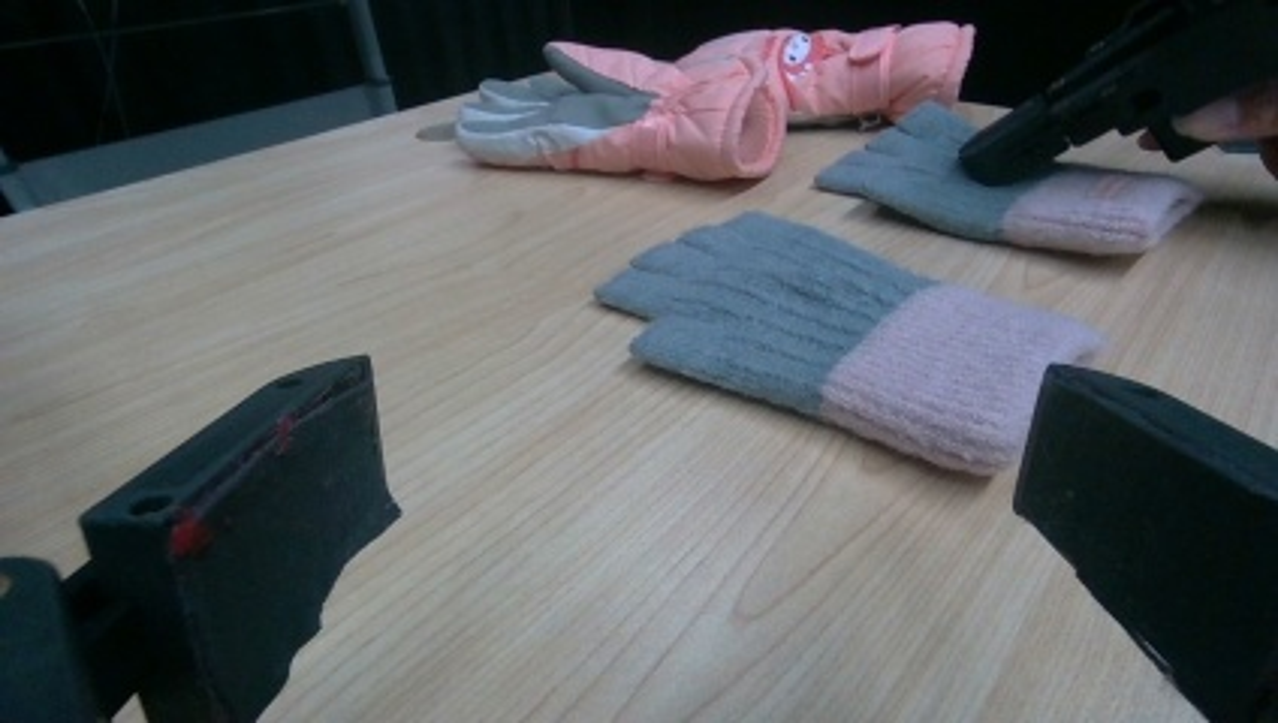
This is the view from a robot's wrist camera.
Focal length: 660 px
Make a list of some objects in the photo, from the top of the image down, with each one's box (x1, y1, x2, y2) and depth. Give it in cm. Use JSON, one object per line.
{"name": "pink padded ski glove", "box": [678, 21, 974, 124], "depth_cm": 38.2}
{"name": "pink padded ski glove", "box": [458, 42, 787, 181], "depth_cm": 36.0}
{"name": "gray and pink knit glove", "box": [817, 102, 1203, 256], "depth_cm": 32.2}
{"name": "gray and pink knit glove", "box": [597, 214, 1100, 476], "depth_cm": 21.6}

